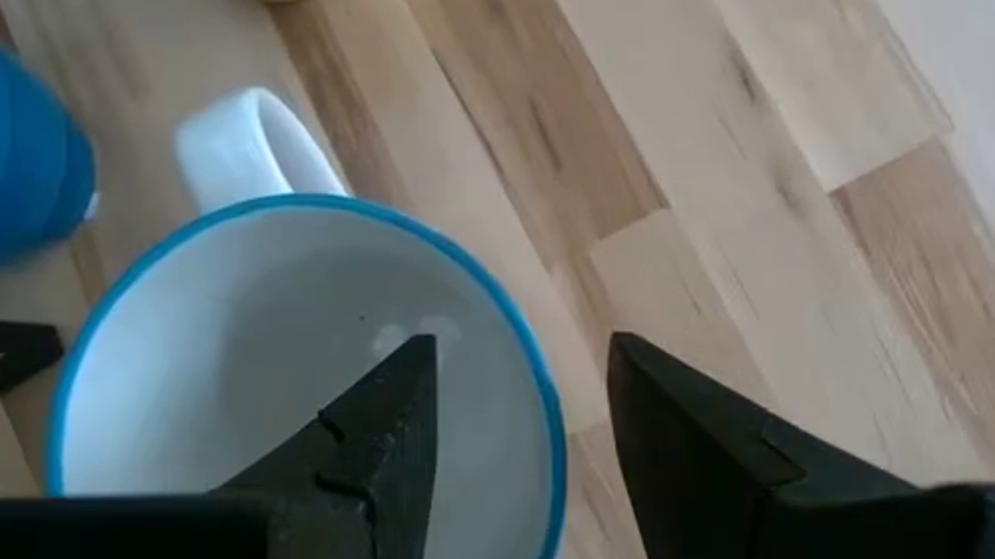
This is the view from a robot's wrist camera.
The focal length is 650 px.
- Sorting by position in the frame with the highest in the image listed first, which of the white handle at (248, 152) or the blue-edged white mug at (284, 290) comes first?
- the white handle
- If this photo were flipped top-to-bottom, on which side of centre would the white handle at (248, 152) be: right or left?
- left
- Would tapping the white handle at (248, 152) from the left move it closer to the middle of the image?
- yes
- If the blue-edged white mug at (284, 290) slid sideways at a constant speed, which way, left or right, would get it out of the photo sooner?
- left
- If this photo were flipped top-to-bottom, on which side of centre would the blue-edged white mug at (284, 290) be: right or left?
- left
